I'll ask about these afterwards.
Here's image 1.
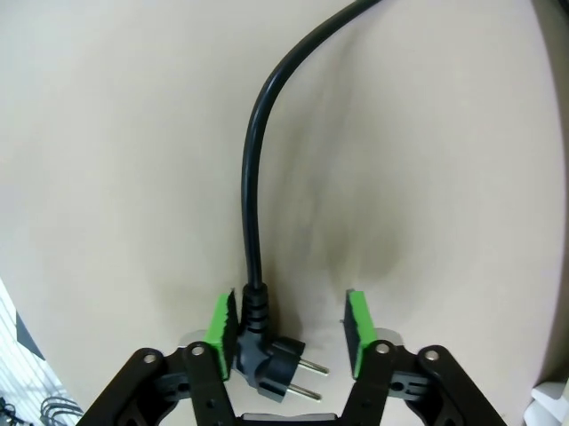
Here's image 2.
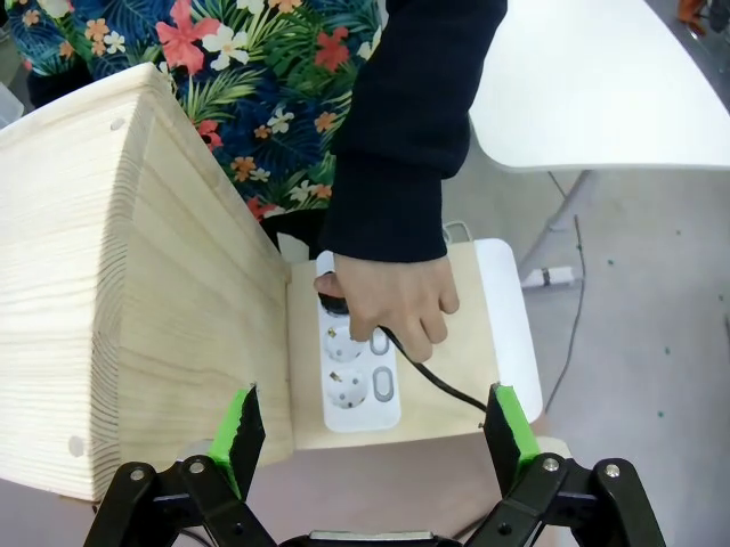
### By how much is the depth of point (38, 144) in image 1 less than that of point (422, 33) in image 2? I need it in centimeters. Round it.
11 cm.

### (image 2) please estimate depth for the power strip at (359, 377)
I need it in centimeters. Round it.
Roughly 36 cm.

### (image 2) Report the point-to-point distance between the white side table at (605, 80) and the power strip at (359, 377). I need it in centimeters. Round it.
Roughly 67 cm.

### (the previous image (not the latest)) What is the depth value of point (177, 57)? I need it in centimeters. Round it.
Roughly 13 cm.

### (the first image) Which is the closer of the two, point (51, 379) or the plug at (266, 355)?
The plug at (266, 355).

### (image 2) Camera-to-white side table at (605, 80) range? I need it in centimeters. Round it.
Roughly 59 cm.

